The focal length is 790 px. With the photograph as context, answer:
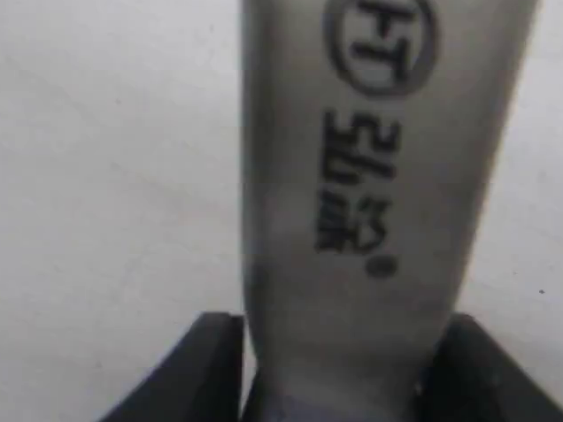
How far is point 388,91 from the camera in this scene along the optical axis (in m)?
0.075

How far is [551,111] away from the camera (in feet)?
0.651

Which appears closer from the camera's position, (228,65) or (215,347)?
(215,347)

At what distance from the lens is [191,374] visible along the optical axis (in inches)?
3.73

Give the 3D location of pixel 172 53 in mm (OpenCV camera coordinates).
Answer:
(-28, -40, 204)

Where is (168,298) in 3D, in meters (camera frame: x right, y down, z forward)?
(-0.030, 0.023, 0.211)

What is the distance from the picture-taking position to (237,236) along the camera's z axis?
0.681ft

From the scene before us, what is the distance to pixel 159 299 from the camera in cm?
21.2

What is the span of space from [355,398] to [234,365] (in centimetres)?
2.1

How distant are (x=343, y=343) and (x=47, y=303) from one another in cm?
13.2

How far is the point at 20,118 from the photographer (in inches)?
8.22

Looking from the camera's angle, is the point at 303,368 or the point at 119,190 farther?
the point at 119,190

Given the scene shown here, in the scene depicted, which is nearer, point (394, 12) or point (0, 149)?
point (394, 12)

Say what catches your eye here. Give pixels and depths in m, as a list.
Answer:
- pale wooden handle [374, 121]: 0.078 m

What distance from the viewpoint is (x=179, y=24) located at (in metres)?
0.203

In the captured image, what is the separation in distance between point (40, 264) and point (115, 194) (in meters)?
0.027

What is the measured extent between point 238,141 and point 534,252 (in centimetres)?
8.2

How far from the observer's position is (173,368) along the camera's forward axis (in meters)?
0.097
